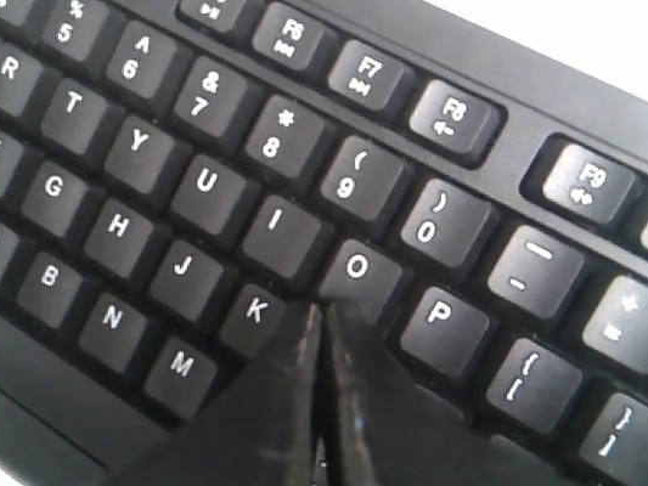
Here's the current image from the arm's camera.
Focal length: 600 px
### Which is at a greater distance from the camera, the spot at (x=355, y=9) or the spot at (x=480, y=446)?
spot at (x=355, y=9)

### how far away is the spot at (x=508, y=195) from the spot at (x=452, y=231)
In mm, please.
13

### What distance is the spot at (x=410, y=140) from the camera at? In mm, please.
123

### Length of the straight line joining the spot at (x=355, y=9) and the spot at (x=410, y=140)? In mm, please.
31

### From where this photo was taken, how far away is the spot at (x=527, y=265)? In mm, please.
116

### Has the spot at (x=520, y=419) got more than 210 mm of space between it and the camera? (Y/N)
N

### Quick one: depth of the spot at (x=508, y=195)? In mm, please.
120

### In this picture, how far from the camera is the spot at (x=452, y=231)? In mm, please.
119

